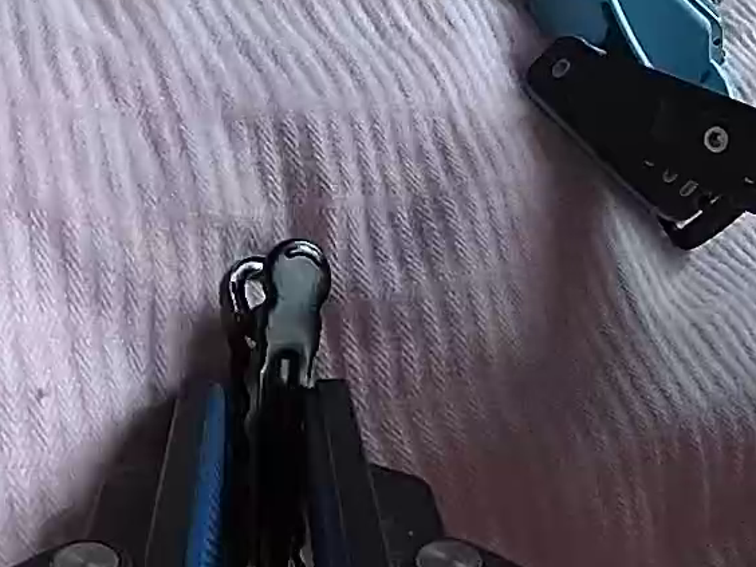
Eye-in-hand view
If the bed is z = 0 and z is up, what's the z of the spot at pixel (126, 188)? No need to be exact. Approximately 0 centimeters.
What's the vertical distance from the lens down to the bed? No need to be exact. Approximately 9 centimeters.
